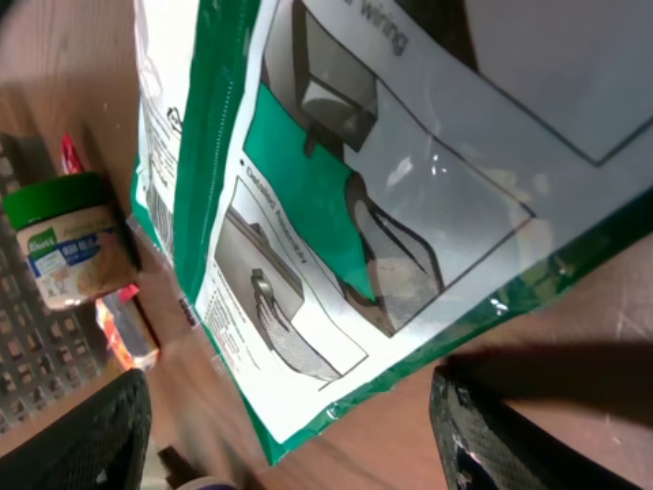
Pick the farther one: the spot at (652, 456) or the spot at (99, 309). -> the spot at (99, 309)
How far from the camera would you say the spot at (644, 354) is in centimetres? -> about 6.0 cm
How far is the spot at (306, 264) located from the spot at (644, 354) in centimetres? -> about 7.2 cm
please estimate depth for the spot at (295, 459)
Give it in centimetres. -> about 19.1 cm
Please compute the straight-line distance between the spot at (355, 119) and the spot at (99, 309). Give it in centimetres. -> about 37.8 cm
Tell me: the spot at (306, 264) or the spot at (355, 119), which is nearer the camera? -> the spot at (355, 119)
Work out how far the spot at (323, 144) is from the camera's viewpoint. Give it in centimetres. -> about 9.1 cm
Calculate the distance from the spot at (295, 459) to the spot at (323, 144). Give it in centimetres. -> about 15.1 cm
